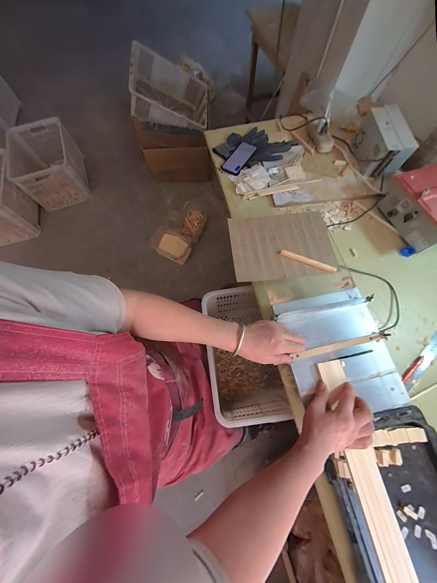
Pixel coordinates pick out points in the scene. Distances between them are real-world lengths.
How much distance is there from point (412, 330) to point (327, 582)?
929 millimetres

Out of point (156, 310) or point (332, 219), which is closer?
point (156, 310)

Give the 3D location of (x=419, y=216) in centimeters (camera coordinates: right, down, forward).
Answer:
(60.5, -22.6, 58.6)

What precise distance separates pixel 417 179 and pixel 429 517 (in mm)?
844

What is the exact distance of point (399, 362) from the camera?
527 mm

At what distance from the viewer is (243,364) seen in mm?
882

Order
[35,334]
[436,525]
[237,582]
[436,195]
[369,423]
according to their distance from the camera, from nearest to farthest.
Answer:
[35,334], [237,582], [369,423], [436,525], [436,195]

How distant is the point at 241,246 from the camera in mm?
541

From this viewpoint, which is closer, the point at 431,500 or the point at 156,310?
the point at 156,310

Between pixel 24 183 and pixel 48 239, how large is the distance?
1.435 ft

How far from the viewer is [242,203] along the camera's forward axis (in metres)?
0.704

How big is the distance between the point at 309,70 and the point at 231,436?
5.356 feet

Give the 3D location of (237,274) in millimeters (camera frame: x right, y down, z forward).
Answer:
(50, -44, 508)

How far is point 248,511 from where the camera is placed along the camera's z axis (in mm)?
273

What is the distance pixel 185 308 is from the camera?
396mm

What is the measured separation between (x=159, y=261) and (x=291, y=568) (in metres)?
1.575

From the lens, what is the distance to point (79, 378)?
0.203 m

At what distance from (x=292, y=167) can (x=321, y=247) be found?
39.5cm

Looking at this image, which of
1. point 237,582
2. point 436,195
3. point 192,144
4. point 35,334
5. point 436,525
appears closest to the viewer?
point 35,334

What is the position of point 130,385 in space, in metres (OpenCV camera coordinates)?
(-0.114, 0.122, 0.252)

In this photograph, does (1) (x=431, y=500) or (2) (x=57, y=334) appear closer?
(2) (x=57, y=334)

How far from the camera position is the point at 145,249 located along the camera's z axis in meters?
1.368

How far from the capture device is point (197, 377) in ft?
1.818
